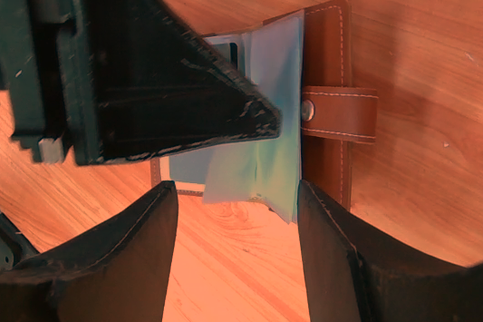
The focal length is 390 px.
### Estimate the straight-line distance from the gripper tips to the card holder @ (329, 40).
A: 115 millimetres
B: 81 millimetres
B

